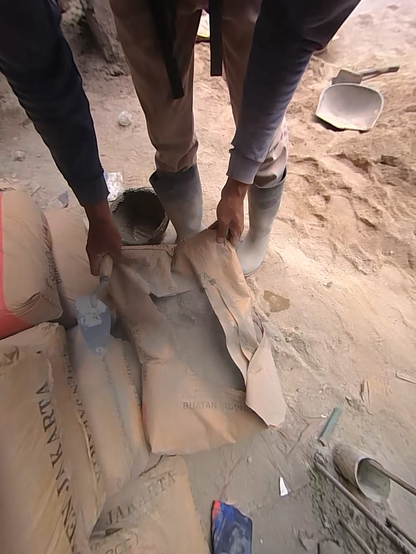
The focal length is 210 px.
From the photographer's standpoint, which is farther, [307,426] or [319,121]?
[319,121]

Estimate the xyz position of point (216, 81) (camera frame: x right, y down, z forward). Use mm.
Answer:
(64, -1524, 1610)

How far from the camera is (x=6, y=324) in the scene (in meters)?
0.406

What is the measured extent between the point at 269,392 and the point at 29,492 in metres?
0.457

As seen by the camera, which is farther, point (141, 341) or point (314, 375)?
point (314, 375)

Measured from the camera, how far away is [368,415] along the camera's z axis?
0.711 metres

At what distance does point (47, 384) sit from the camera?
0.972ft

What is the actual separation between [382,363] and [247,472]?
1.989 feet

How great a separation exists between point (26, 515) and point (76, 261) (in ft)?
1.679

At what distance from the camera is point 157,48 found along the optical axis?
41.1 centimetres

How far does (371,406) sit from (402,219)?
0.903m

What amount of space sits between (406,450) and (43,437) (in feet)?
3.316

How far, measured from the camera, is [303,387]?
75.2 cm

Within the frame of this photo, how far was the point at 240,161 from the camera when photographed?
41.4cm

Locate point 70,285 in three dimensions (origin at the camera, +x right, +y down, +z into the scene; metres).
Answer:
(-0.367, 0.024, 0.554)

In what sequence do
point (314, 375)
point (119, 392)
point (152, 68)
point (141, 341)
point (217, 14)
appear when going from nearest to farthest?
point (217, 14) < point (152, 68) < point (119, 392) < point (141, 341) < point (314, 375)

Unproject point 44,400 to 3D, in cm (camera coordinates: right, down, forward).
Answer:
(-22.1, 16.7, 27.9)

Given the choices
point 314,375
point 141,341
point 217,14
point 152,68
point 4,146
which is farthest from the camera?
point 4,146

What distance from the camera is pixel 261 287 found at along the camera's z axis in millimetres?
887

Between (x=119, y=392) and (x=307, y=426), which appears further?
(x=307, y=426)

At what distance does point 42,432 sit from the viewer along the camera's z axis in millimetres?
263

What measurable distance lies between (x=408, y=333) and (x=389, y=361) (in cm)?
14.1

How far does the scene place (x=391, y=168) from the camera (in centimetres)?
112.9
